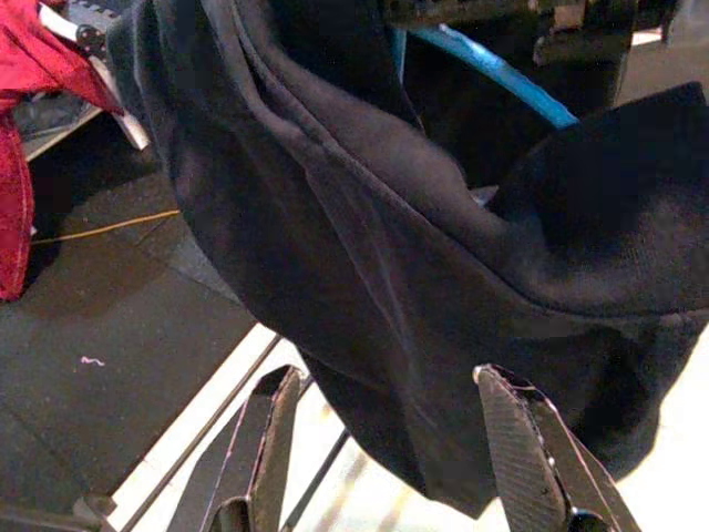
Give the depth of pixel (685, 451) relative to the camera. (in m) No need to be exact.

0.78

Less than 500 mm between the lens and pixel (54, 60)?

nope

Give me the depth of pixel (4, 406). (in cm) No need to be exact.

97

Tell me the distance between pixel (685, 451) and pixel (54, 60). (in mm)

1533

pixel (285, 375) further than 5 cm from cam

yep

